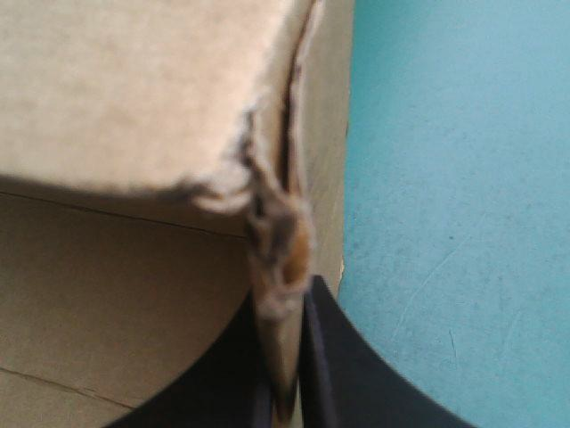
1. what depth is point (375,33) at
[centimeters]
The depth is 31.8 cm.
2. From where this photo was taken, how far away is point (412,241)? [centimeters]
Its depth is about 24.2 cm.
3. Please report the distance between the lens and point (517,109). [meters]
Roughly 0.274 m from the viewpoint.
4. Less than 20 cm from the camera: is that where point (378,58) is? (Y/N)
N
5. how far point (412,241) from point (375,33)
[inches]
That's roughly 6.3 in.
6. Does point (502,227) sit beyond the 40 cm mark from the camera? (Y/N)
N
